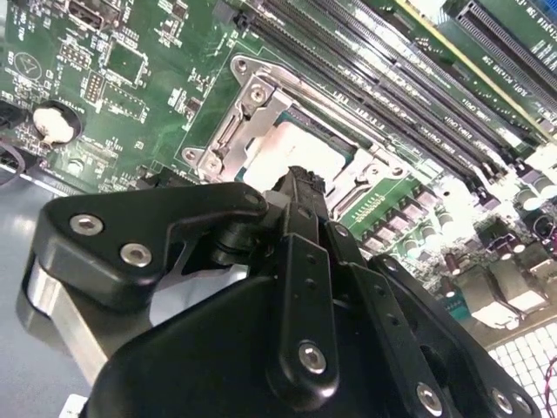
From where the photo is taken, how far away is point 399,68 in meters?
0.15

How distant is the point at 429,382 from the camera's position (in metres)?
0.07

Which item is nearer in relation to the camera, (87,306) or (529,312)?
(87,306)

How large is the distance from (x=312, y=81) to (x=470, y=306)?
0.16 m

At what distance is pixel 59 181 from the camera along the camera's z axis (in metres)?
0.20

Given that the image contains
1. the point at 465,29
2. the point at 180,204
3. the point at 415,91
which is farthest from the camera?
the point at 415,91

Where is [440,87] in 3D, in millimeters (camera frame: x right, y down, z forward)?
(72, -52, 150)

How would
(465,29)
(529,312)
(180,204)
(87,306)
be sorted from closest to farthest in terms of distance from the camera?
1. (87,306)
2. (180,204)
3. (465,29)
4. (529,312)

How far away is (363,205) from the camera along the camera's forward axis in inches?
7.69

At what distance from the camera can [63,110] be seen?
170 mm

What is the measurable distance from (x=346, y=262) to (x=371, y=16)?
0.320 ft

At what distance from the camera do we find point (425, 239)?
0.649ft

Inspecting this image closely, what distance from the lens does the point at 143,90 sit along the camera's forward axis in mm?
164

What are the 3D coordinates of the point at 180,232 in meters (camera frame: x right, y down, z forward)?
(-0.024, 0.006, 0.087)

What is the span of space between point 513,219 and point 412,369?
0.541 ft

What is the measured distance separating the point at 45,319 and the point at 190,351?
0.126 feet

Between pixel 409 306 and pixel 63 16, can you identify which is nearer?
pixel 409 306

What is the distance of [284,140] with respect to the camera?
167 millimetres

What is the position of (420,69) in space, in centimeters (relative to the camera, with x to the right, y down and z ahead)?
(6.1, -5.9, 14.6)

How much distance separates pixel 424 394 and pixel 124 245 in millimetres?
65

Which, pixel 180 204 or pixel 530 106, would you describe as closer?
pixel 180 204

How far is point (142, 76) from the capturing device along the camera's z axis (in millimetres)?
160

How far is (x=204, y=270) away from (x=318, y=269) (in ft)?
0.12
